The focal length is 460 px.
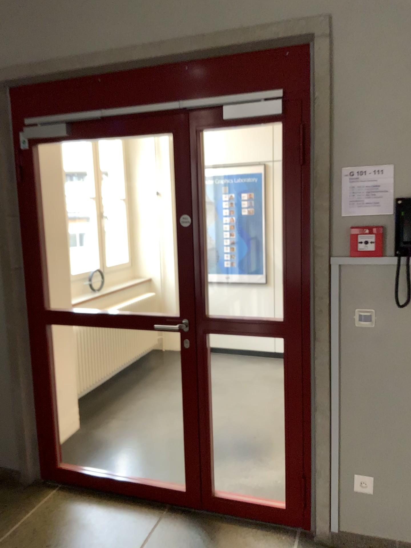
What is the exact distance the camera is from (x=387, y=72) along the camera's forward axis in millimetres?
1944

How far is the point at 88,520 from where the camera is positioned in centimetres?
248

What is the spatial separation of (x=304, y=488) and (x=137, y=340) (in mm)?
2857

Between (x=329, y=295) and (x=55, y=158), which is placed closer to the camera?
(x=329, y=295)

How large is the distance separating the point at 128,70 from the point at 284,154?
93cm

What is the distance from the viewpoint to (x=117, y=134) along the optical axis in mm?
2432

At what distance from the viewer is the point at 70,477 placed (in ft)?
9.20

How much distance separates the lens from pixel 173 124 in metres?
2.33

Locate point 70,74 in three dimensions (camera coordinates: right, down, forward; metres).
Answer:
(-0.72, -1.03, 2.46)

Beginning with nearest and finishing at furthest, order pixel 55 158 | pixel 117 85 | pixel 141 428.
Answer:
pixel 117 85
pixel 55 158
pixel 141 428

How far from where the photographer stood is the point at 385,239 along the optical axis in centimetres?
202

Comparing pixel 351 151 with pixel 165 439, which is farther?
pixel 165 439

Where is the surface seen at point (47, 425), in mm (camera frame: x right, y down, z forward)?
(-974, 977, 2844)

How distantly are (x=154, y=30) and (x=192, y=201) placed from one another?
85cm

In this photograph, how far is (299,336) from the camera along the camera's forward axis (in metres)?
2.25

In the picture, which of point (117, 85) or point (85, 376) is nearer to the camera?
point (117, 85)

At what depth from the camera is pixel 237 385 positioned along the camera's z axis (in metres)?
4.34

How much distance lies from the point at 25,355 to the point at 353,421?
191cm

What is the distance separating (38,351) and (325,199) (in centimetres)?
188

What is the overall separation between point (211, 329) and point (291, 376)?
1.54 feet

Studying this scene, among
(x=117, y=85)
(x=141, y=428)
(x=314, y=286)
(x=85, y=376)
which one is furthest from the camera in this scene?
(x=85, y=376)

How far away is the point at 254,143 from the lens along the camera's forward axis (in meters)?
4.81

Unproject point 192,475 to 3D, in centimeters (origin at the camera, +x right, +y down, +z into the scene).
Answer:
(-7, 114, 254)
